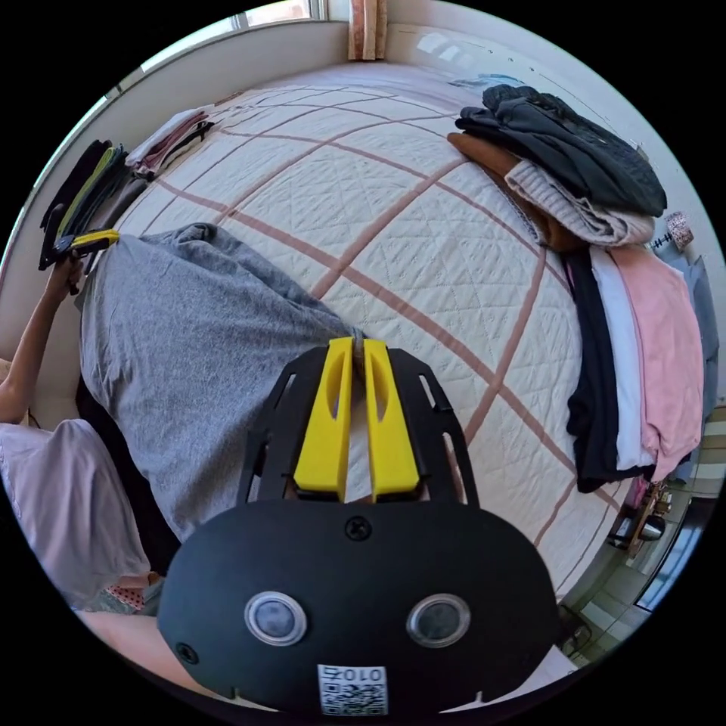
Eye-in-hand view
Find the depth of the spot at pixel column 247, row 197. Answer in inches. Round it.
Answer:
8 inches.
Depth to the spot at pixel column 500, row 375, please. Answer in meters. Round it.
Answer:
0.19 meters.
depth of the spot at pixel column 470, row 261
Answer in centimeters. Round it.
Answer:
20 centimeters.
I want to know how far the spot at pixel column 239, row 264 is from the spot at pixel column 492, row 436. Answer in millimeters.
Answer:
312 millimeters.
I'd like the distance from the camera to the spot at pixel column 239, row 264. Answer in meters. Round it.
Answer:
0.19 meters.
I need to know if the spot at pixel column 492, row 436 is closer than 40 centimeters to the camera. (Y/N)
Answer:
Y.
